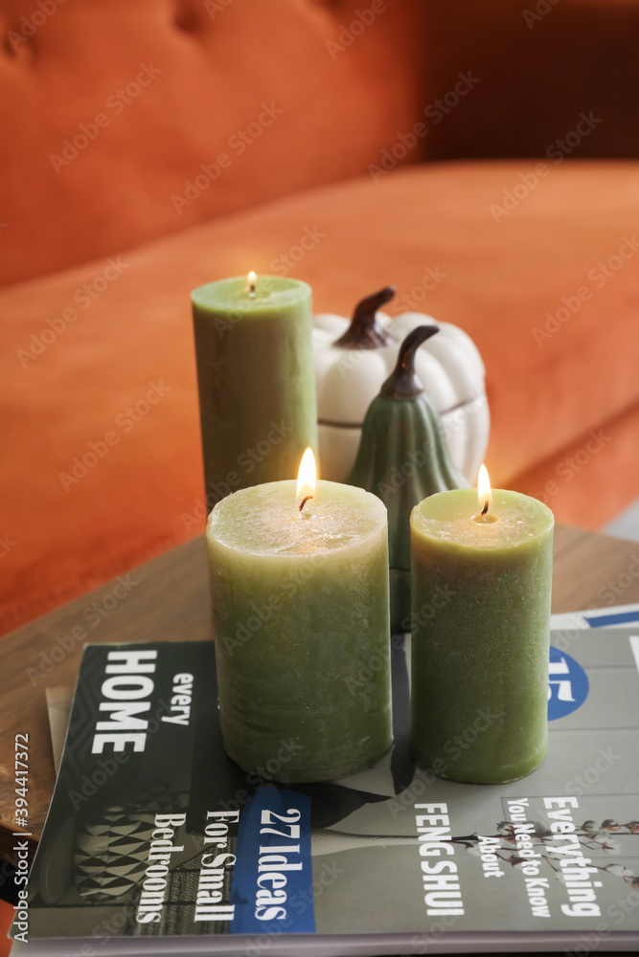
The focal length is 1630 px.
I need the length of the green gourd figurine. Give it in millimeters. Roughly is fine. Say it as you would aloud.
One hundred thirty-three millimetres.
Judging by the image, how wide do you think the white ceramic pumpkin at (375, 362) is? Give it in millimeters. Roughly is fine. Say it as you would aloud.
Ninety-one millimetres.
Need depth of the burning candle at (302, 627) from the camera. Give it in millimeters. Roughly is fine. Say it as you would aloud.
Six hundred ten millimetres.
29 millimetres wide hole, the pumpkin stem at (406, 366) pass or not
Yes.
